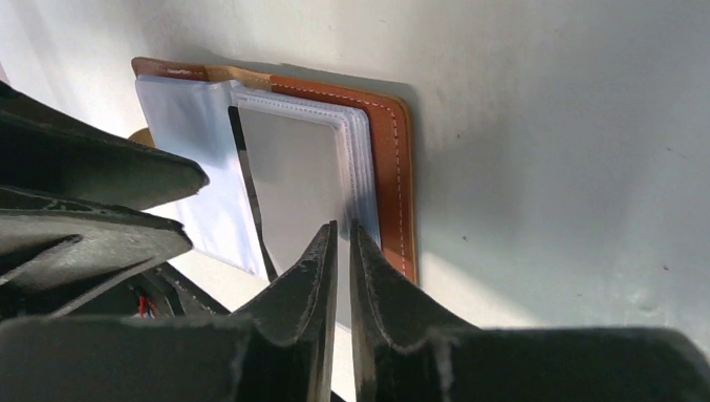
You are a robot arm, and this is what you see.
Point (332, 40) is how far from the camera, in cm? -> Roughly 13.3 centimetres
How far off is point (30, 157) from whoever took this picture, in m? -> Roughly 0.158 metres
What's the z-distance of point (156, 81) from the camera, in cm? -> Roughly 19.8 centimetres
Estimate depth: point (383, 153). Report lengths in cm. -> Roughly 13.3 centimetres
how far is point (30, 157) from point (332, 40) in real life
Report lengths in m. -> Roughly 0.117 metres
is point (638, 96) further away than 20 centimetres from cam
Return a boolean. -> False
